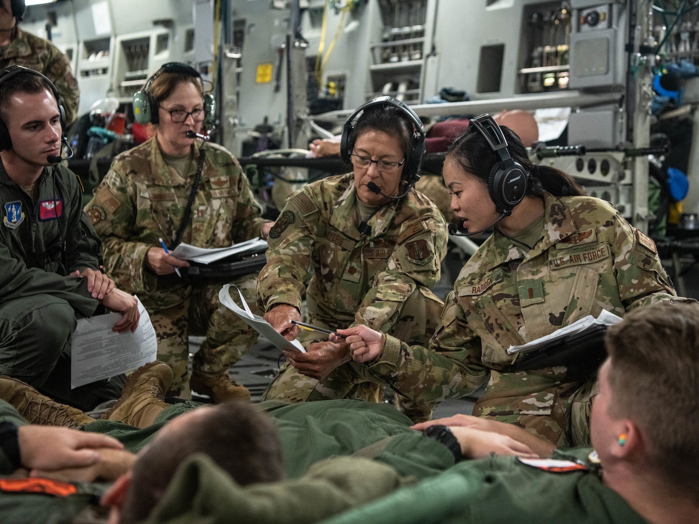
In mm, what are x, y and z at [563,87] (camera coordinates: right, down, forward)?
(1557, -1276, 5281)

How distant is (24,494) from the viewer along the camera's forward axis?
112cm

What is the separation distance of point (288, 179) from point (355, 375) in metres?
2.58

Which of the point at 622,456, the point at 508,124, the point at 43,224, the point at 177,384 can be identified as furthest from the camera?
the point at 508,124

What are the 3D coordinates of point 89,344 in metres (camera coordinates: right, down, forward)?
(-0.86, 0.27, 2.39)

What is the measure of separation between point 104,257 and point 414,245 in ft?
4.62

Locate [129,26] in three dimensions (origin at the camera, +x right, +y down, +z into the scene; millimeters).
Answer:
(-2475, -2647, 8129)

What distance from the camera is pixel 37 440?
1258 mm

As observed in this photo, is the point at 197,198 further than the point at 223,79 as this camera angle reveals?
No

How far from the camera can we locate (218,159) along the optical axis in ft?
10.5

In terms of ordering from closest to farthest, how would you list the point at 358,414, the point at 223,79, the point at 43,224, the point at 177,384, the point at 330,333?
the point at 358,414
the point at 330,333
the point at 43,224
the point at 177,384
the point at 223,79

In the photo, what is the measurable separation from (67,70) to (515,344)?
3.06 metres

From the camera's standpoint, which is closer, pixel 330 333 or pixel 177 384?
pixel 330 333

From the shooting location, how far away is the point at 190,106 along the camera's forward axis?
9.85 feet

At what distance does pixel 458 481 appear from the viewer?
101cm

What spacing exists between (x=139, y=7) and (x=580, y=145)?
613 centimetres

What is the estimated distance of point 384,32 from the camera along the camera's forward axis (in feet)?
21.3

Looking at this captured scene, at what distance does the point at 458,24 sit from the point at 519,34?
588 mm

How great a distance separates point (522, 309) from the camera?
1932 millimetres

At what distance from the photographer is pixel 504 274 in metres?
1.99

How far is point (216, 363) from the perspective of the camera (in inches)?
120

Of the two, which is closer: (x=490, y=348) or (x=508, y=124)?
(x=490, y=348)

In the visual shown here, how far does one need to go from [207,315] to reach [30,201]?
0.92 metres
